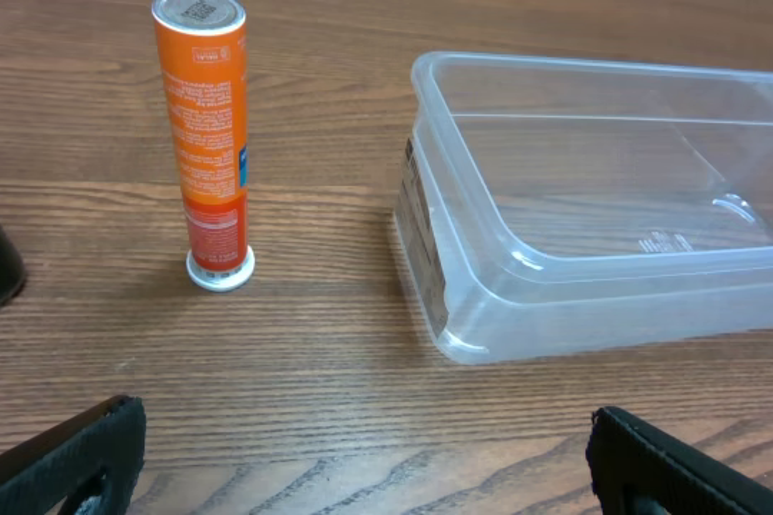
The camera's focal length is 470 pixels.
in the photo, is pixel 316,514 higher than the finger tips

No

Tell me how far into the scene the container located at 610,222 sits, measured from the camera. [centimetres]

Around 32.3 centimeters

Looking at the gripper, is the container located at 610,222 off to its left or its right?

Right

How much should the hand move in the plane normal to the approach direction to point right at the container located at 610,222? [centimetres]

Right: 17.1 centimeters / down: 4.7 centimeters

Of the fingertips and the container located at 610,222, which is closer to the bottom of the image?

The fingertips

